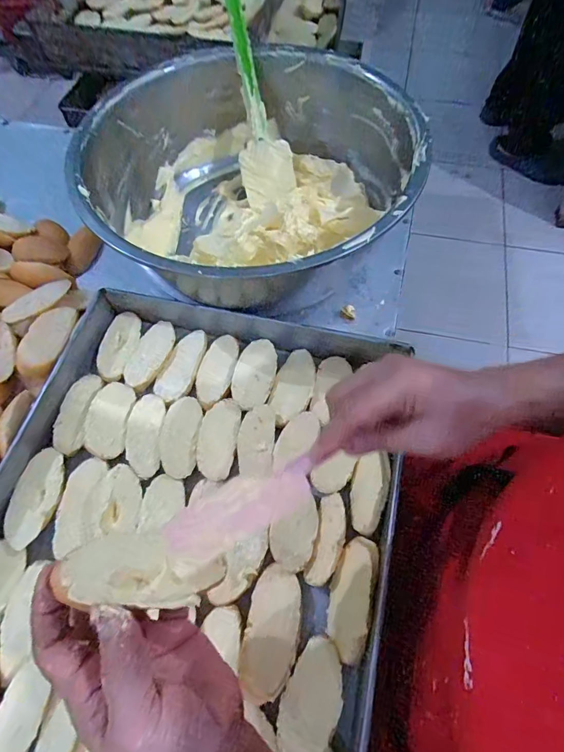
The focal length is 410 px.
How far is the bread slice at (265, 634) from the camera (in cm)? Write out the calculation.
Edges: (280, 565), (253, 704)
Actual size ≈ 11.7 cm
Size in the image = √((280 − 253)² + (704 − 565)²) = 142 px
Depth = focal length × actual size / size in the image = 410 × 11.7 / 142 = 33.8 cm
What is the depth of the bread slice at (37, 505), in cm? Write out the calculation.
Edges: (55, 449), (14, 549)
Actual size ≈ 10.4 cm
Size in the image = √((55 − 14)² + (549 − 449)²) = 108 px
Depth = focal length × actual size / size in the image = 410 × 10.4 / 108 = 39.5 cm
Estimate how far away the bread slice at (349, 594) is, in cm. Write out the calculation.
Edges: (359, 537), (343, 664)
Actual size ≈ 10.7 cm
Size in the image = √((359 − 343)² + (664 − 537)²) = 128 px
Depth = focal length × actual size / size in the image = 410 × 10.7 / 128 = 34.3 cm
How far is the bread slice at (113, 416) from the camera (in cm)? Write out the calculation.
Edges: (117, 382), (98, 457)
Actual size ≈ 8.1 cm
Size in the image = √((117 − 98)² + (457 − 382)²) = 77 px
Depth = focal length × actual size / size in the image = 410 × 8.1 / 77 = 43.1 cm
